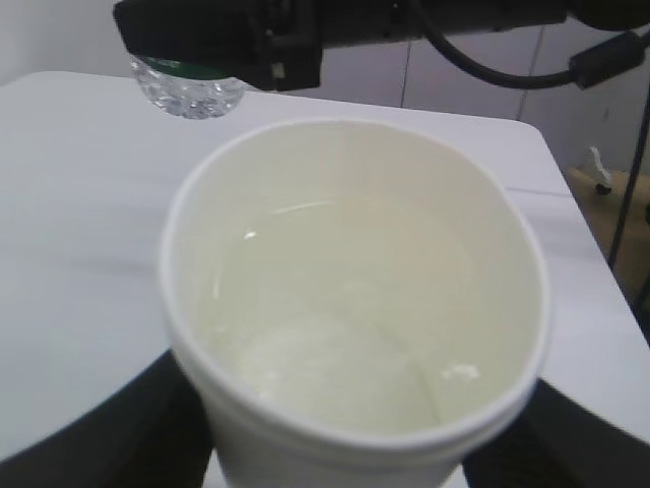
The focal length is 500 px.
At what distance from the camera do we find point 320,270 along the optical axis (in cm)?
13.0

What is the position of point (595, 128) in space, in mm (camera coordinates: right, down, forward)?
(833, -305, 1554)

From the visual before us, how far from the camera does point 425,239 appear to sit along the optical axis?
11.9 cm

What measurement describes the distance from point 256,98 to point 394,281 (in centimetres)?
47.8

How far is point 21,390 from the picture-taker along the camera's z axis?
0.229 metres

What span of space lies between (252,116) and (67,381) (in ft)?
1.133

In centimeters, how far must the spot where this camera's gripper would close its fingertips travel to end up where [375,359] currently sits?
1.4

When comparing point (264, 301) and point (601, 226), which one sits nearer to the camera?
point (264, 301)

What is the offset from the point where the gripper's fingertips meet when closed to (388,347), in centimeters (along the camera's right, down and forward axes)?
(1.4, -0.4, 1.0)

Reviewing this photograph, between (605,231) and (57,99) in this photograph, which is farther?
(605,231)

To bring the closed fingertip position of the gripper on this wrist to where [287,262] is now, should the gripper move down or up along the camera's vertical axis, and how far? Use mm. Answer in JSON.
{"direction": "up", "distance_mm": 26}

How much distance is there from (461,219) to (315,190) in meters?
0.034

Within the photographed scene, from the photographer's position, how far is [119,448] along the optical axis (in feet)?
0.230

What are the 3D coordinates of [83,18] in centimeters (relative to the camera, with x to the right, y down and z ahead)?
(-32.0, -27.7, 66.9)

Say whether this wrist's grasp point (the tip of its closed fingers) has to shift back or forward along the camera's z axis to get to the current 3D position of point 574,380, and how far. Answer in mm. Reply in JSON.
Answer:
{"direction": "forward", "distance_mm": 129}

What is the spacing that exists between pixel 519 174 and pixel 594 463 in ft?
1.293

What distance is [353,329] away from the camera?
0.134m

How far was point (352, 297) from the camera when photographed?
0.133 meters

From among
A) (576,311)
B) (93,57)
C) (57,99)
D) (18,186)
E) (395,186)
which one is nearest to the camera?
(395,186)

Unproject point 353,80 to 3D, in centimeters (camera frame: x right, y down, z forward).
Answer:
(8.4, -43.0, 146.7)

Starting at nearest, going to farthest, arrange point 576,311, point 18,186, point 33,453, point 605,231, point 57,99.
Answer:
point 33,453 < point 576,311 < point 18,186 < point 57,99 < point 605,231

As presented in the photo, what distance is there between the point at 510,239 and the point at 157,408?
70 millimetres

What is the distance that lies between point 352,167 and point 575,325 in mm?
223

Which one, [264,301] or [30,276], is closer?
[264,301]

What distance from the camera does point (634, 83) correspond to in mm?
1476

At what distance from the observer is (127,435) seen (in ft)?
0.241

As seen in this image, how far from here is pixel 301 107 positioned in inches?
21.69
